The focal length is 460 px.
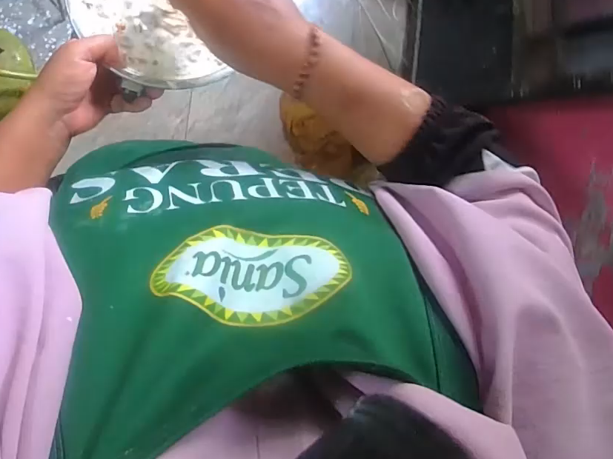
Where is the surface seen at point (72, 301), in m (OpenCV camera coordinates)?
(-0.108, 0.037, 0.194)

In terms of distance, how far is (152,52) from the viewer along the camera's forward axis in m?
0.36

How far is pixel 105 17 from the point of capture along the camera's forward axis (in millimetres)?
336

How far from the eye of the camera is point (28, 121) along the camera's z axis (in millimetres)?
294

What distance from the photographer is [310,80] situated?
1.029 ft

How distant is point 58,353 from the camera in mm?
167

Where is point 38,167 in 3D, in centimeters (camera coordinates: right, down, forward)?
(-21.2, -4.7, 31.8)

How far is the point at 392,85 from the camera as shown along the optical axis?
32.5cm

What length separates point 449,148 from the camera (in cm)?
32.6

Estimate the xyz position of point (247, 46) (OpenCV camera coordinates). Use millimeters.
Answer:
(-37, -128, 302)

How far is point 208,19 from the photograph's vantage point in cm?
29.4

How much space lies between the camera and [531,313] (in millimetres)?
202
